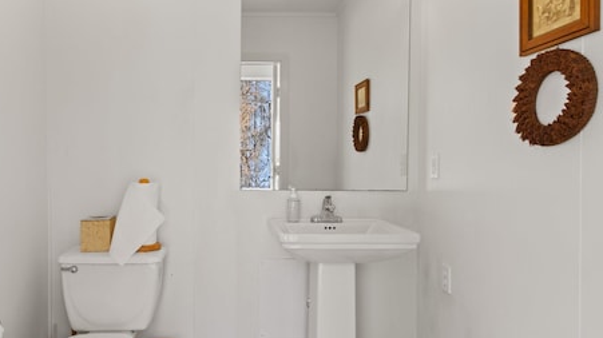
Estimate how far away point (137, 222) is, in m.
1.923
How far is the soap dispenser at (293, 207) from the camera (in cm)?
207.2
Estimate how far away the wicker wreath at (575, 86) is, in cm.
115.3
